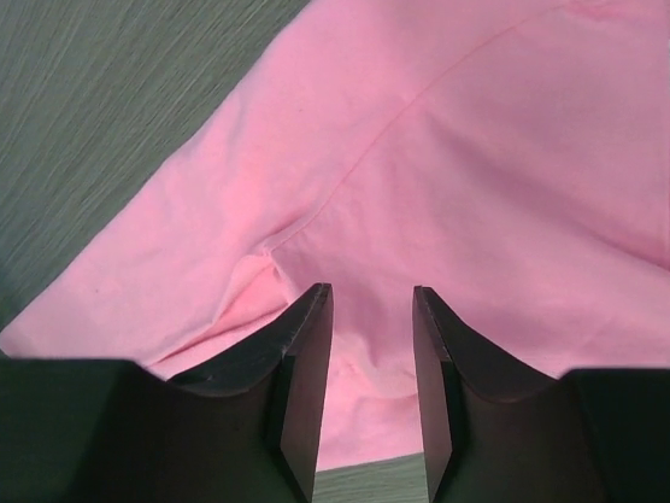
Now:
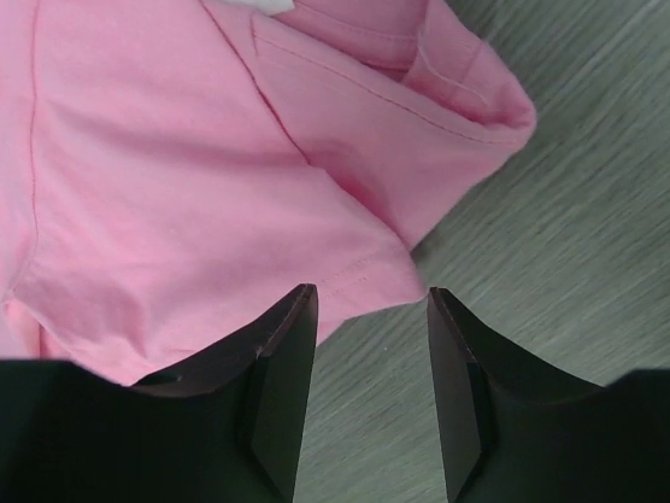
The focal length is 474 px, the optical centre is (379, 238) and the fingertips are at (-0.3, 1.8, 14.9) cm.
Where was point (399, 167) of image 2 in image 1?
out of view
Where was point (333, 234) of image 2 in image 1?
[660, 342]
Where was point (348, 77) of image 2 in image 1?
out of view
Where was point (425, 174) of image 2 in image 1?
out of view
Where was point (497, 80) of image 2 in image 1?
out of view
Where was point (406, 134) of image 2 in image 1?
out of view
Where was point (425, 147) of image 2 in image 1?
out of view
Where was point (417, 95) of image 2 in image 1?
out of view
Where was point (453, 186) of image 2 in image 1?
out of view
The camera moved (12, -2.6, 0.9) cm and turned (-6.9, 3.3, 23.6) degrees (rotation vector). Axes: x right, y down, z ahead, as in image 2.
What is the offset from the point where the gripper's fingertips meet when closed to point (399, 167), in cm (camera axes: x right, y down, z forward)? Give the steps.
Same point in image 1: out of view, so can't triangulate
Depth by eye ≈ 16.1 cm
Right of the camera = (x - centre x) × depth / focal length = (399 - 379) × 16.1 / 474 = 0.7 cm
Down from the camera = (y - centre y) × depth / focal length = (167 - 238) × 16.1 / 474 = -2.4 cm
Offset = (right, down, depth) - fingertips = (0.7, -2.4, 16.1) - (-0.3, 1.8, 14.9) = (1.0, -4.2, 1.2) cm
Is that point where the fingertips would close? no
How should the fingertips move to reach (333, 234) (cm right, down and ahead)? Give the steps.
Same point in image 1: (660, 342)
Lens distortion: small
Without the rotation = (660, 342) rotated by (6.9, -3.3, -23.6) degrees = (630, 172)
Disparity in x = 630 - 333 = 297 px
Pixels from centre = 630 - 379 = 251 px
Depth = (focal length × move right - pixels from centre × move ahead) / disparity = (474 × 12 - 251 × 0.9) / 297 = (5688 - 225.9) / 297 = 5462.1 / 297 = 18.4 cm
Right of the camera = (x - centre x) × depth / focal length = (333 - 379) × 18.4 / 474 = -1.8 cm
Down from the camera = (y - centre y) × depth / focal length = (234 - 238) × 18.4 / 474 = -0.2 cm
Offset = (right, down, depth) - fingertips = (-1.8, -0.2, 18.4) - (-0.3, 1.8, 14.9) = (-1.5, -2.0, 3.5) cm
Is that point where the fingertips would close? no
